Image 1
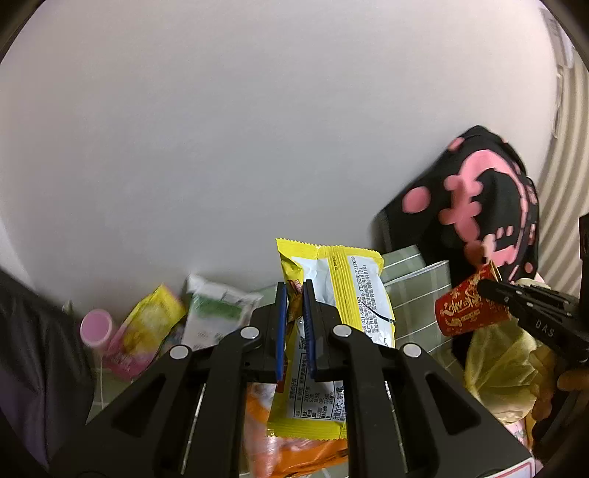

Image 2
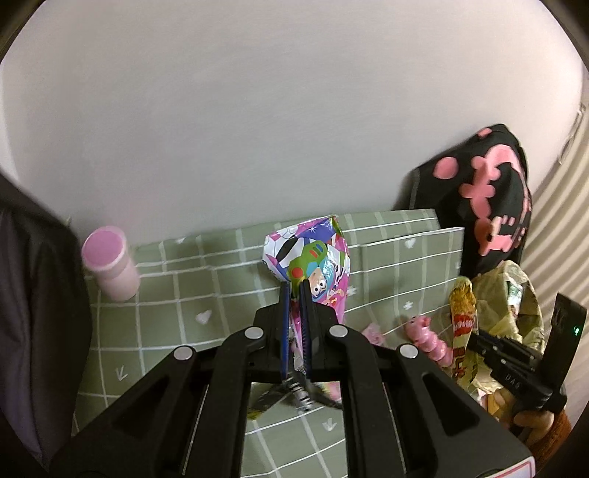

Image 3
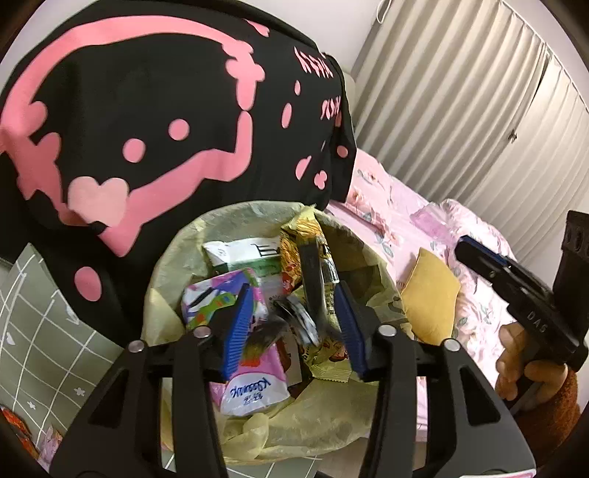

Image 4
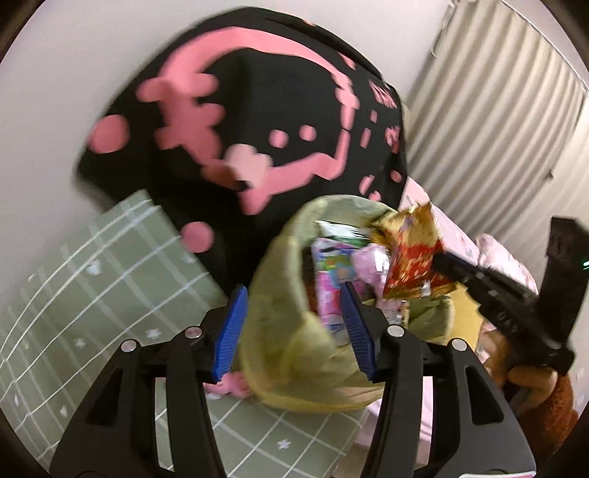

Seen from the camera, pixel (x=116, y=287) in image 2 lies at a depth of 6.8 inches.
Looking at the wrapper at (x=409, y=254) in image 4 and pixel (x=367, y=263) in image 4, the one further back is pixel (x=367, y=263) in image 4.
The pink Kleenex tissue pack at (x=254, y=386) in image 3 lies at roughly 5.4 inches from the camera.
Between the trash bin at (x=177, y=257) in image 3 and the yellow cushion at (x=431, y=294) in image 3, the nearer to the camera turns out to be the trash bin.
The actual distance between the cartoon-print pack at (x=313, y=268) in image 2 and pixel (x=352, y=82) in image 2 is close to 6.5 inches.
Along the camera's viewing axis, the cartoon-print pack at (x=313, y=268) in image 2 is 5.2 inches out.
